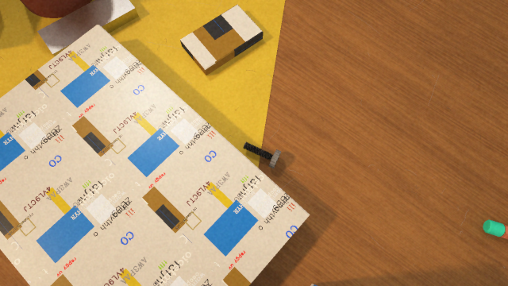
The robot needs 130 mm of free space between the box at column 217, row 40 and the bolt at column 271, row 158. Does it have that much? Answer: No
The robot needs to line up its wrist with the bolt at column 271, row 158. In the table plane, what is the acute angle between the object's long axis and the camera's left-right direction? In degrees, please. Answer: ~25 deg
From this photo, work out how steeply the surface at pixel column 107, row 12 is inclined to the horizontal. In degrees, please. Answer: ~0 deg
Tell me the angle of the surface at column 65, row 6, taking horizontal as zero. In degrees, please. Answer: ~90 deg
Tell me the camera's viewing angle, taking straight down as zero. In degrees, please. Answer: ~19 deg
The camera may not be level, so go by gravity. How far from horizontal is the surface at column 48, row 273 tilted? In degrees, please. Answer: ~0 deg
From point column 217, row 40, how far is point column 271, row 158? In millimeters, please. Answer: ~111 mm
